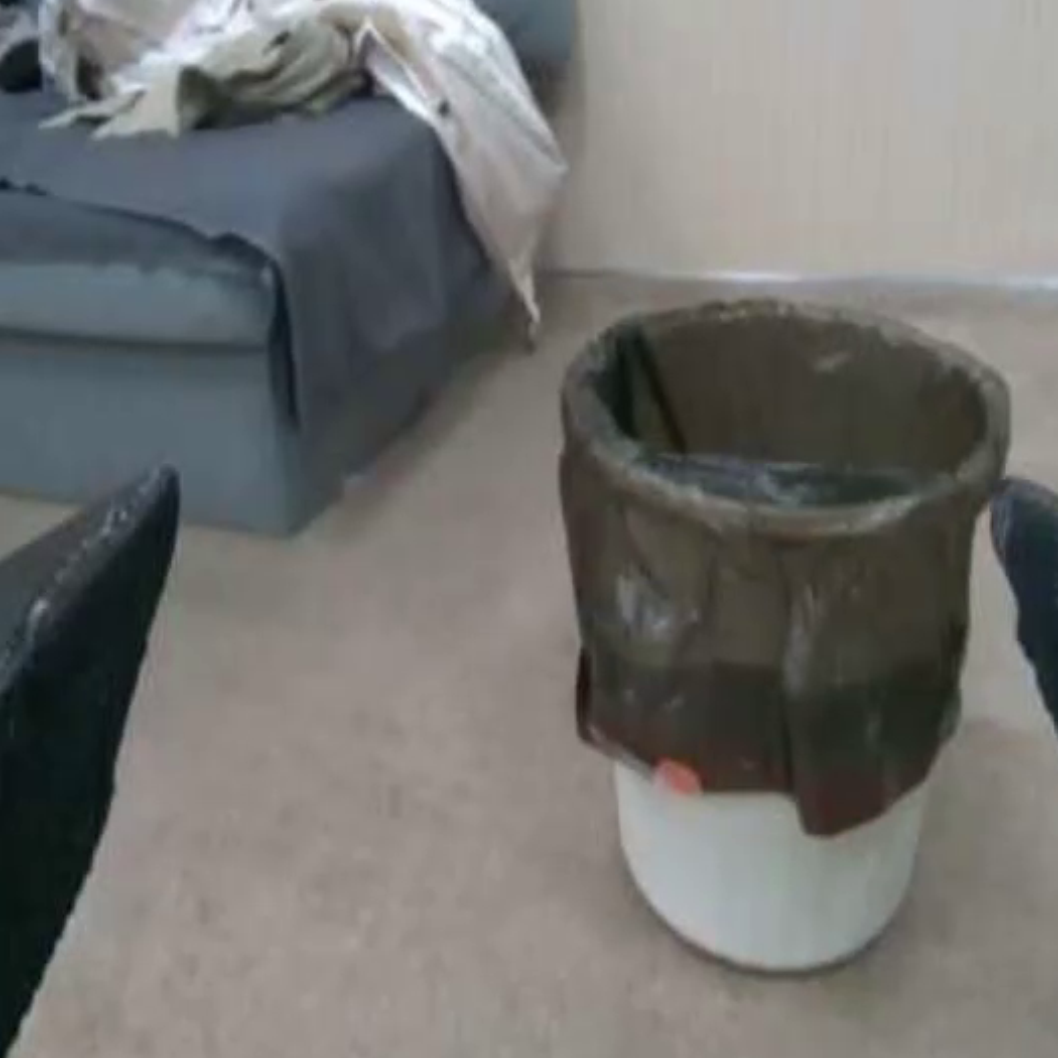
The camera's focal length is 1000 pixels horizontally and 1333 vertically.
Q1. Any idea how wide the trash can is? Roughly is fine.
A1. Approx. 21 centimetres

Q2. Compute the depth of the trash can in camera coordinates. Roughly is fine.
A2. Approx. 50 centimetres

